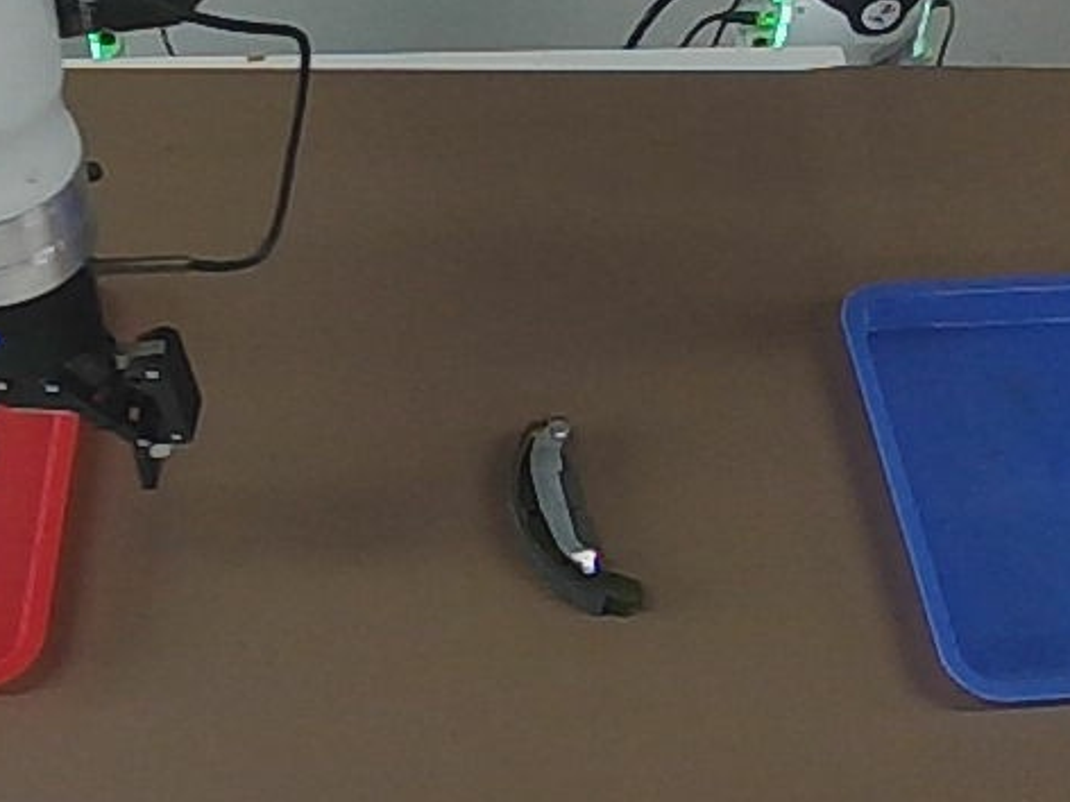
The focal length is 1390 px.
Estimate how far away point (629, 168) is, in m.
1.183
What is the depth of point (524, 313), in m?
1.096
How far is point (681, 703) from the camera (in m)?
0.911
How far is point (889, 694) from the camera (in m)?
0.920
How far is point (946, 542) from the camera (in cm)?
97.5
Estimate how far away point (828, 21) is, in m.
1.338
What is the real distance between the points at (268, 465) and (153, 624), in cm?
14.2
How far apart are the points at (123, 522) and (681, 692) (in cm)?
40.0
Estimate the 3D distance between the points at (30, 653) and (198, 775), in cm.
13.9
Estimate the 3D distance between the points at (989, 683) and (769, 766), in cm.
15.9
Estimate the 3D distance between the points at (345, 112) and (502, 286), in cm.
23.2
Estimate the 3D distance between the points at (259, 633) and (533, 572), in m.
0.190
